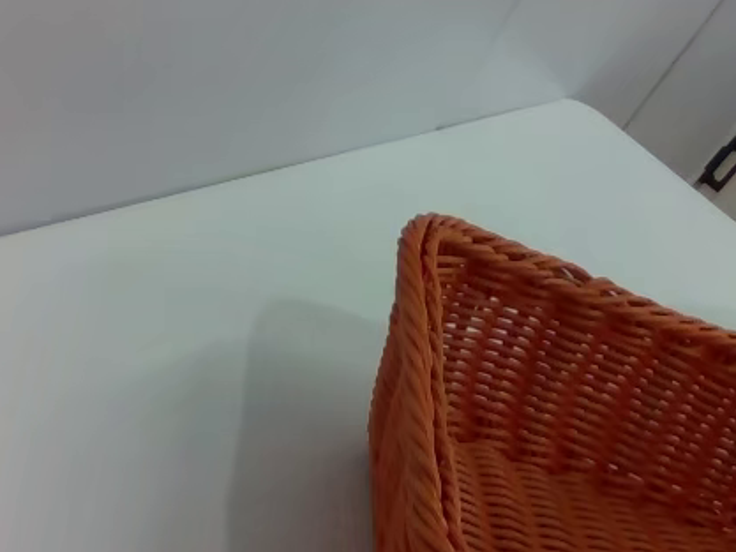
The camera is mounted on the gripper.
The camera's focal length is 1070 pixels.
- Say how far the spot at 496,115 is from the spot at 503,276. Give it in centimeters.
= 34.1
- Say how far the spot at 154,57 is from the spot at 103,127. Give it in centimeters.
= 3.6
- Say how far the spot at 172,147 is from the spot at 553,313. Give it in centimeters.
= 18.4
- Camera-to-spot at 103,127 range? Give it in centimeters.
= 43.2
